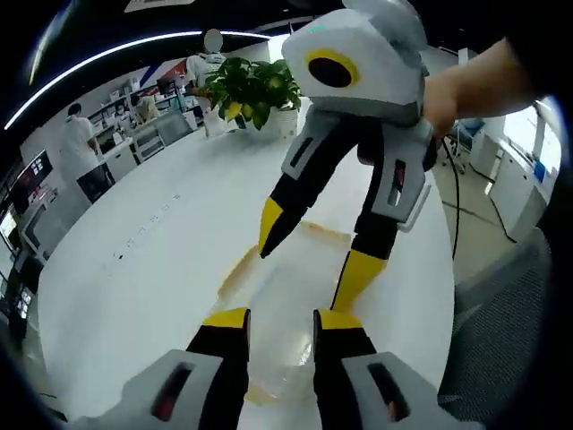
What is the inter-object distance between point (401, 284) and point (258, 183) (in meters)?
0.351

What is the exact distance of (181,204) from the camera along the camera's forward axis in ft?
1.321

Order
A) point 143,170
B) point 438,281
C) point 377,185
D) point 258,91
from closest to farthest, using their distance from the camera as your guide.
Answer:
point 377,185
point 438,281
point 258,91
point 143,170

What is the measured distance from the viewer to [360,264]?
99 millimetres

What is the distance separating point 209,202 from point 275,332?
30.1 centimetres

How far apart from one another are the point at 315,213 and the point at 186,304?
257 millimetres

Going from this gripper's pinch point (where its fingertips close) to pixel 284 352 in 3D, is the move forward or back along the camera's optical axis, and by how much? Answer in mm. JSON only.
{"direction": "forward", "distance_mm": 51}

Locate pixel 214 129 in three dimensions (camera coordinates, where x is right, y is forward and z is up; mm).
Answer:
(-322, 766, 431)

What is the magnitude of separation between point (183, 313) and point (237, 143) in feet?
1.982

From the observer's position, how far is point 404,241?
0.265 m

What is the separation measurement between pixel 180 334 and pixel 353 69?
1.006 ft

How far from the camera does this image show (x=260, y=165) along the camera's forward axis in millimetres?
491

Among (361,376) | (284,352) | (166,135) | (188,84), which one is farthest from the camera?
(166,135)

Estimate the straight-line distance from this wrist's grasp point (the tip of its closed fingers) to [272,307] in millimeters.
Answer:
109

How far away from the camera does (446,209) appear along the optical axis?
146.2cm

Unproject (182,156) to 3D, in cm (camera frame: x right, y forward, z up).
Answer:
(-41.4, 66.1, 26.9)

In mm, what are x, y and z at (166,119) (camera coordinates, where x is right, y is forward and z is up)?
(-1465, 1790, 1287)

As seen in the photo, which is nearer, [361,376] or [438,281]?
[361,376]

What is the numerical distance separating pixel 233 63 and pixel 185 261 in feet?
2.073

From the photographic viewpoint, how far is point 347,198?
13.93 inches

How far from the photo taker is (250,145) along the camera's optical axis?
2.013 feet

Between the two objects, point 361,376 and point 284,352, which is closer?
point 361,376

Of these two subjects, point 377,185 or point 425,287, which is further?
point 425,287

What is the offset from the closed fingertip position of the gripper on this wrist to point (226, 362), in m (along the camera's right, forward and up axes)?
(-0.020, -0.067, -0.004)

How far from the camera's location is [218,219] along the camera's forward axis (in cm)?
34.9

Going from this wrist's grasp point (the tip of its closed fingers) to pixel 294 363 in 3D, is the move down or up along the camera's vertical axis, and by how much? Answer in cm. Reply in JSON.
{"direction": "down", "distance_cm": 10.3}

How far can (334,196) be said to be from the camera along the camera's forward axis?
1.186 ft
